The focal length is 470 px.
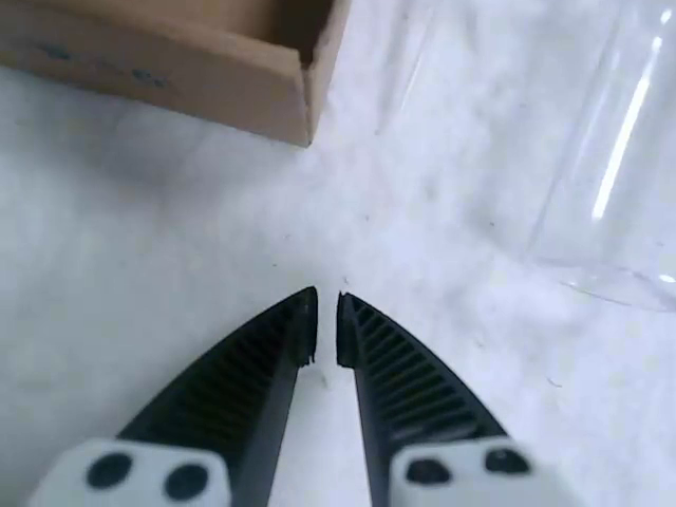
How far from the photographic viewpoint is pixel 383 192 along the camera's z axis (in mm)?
153

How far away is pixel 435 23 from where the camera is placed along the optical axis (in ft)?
0.508

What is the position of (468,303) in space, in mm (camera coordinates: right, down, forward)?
(39, 16, 152)

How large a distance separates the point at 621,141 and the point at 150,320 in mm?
161

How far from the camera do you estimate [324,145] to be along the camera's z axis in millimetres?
153

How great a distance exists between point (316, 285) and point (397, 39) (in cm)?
8.3

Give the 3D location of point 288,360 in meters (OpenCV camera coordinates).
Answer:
(-0.014, 0.025, 0.112)

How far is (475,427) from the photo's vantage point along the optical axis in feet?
0.293

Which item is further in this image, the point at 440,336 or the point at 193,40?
the point at 440,336

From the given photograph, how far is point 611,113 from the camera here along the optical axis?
15.6 cm

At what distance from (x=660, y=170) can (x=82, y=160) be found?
185 millimetres

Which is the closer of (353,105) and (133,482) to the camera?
(133,482)

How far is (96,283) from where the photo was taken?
148 millimetres

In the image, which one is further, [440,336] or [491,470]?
[440,336]

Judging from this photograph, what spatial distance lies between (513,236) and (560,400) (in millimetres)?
54

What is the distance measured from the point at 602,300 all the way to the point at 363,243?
7.8 centimetres

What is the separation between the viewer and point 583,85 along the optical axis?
0.514 ft

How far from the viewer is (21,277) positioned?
147 mm

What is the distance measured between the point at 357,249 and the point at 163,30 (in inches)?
3.22

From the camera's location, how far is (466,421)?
0.298ft

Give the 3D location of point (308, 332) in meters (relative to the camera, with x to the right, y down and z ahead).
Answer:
(-0.010, 0.021, 0.125)
